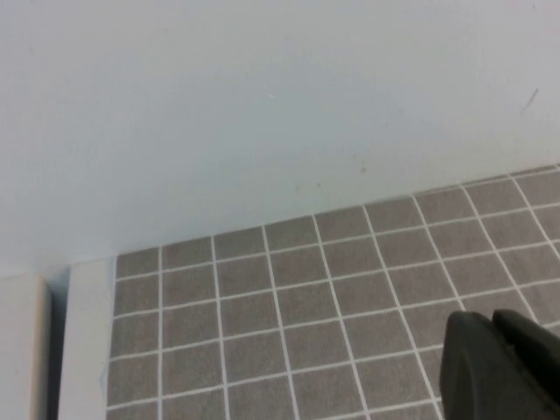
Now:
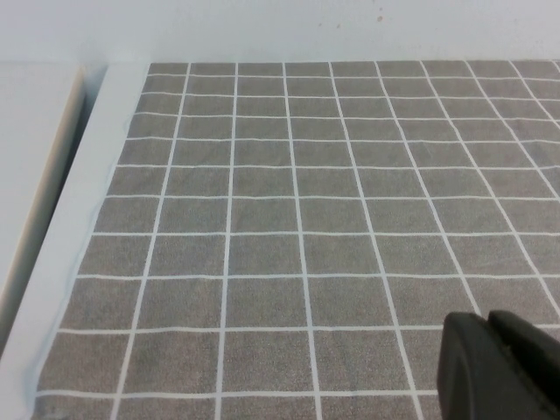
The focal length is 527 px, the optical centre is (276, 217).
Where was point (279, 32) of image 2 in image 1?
[253, 202]
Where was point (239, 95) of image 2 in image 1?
[222, 298]
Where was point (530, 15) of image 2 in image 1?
[531, 133]
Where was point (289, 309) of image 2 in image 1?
out of view
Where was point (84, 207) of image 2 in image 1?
out of view
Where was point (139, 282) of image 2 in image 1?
out of view
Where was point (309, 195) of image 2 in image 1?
out of view
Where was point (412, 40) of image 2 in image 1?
[401, 180]
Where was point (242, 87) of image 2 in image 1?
[224, 280]
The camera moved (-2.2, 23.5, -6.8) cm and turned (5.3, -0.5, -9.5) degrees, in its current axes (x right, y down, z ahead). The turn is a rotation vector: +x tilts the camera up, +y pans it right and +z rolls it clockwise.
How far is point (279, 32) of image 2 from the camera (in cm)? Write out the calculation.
Same point in image 1: (253, 202)
Lens distortion: small
Without the rotation = (253, 202) rotated by (-5.3, 0.5, 9.5) degrees = (256, 247)
Disparity in y = 247 − 32 = 215 px
Pixels from centre = 247 − 217 = 30 px
Depth = (focal length × move down − pixels from centre × move ahead) ÷ disparity = (527 × 23.5 − 30 × (-6.8)) ÷ 215 = (12384.5 − (-204)) ÷ 215 = 12588.5 ÷ 215 = 58.6 cm
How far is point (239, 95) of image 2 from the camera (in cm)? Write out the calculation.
Same point in image 1: (222, 298)
Lens distortion: small
Without the rotation = (222, 298) rotated by (-5.3, 0.5, 9.5) degrees = (209, 339)
Disparity in y = 339 − 95 = 244 px
Pixels from centre = 339 − 217 = 122 px
Depth = (focal length × move down − pixels from centre × move ahead) ÷ disparity = (527 × 23.5 − 122 × (-6.8)) ÷ 244 = (12384.5 − (-829.6)) ÷ 244 = 13214.1 ÷ 244 = 54.2 cm
